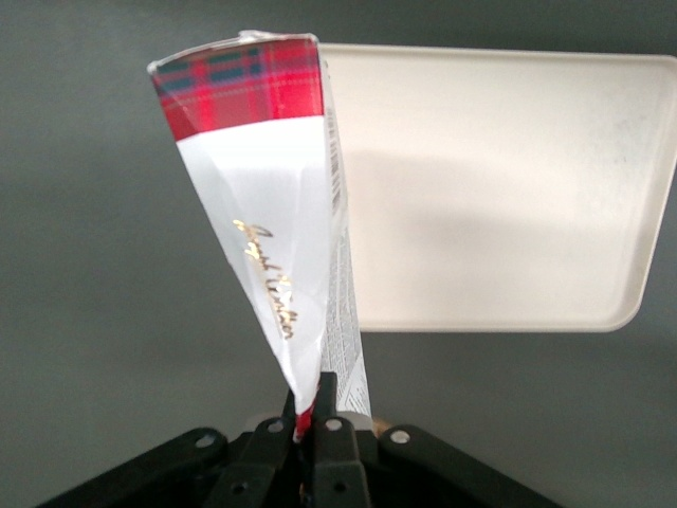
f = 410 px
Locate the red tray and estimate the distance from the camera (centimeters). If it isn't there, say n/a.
n/a
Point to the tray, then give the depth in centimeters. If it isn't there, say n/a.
<498, 192>, 40.3 cm
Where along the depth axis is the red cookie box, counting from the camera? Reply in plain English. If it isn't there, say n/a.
The estimated depth of the red cookie box from the camera is 11.7 cm.
